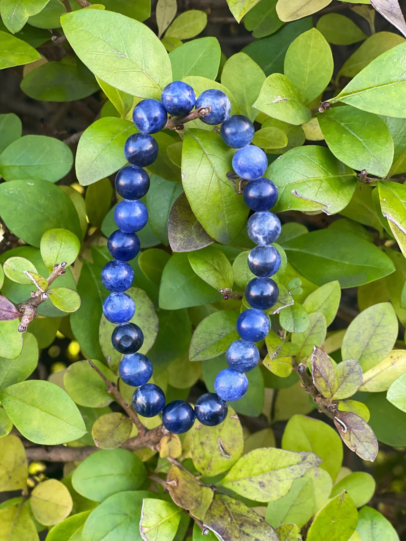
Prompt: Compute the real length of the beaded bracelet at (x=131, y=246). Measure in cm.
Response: 7.9 centimeters.

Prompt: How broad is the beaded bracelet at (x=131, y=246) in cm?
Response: 3.9 centimeters.

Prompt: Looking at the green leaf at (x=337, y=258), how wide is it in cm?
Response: 1.3 centimeters.

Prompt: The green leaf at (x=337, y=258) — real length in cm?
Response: 2.8 centimeters.

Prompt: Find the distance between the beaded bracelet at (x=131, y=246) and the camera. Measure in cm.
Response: 17.2 centimeters.

